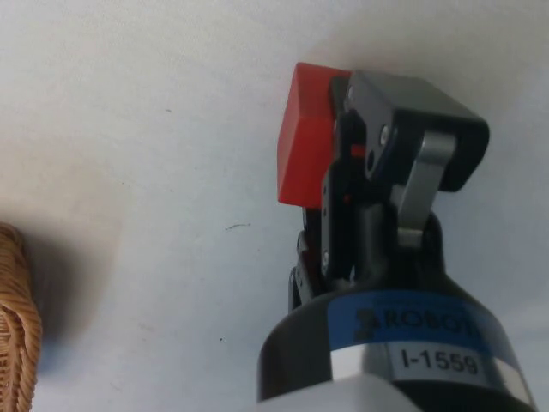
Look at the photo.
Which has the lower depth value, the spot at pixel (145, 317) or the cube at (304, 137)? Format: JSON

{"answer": "cube at (304, 137)"}

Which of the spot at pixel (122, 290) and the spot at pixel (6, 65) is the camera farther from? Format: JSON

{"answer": "spot at pixel (122, 290)"}

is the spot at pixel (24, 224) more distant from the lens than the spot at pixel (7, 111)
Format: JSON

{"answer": true}

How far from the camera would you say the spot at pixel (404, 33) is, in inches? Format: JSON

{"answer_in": 9.5}

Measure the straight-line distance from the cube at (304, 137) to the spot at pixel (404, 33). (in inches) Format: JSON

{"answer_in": 2.9}

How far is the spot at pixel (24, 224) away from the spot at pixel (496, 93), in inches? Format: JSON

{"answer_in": 11.1}

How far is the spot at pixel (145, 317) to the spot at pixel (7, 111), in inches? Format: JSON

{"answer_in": 7.2}

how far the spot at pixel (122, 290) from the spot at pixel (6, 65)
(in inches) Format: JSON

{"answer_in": 6.8}

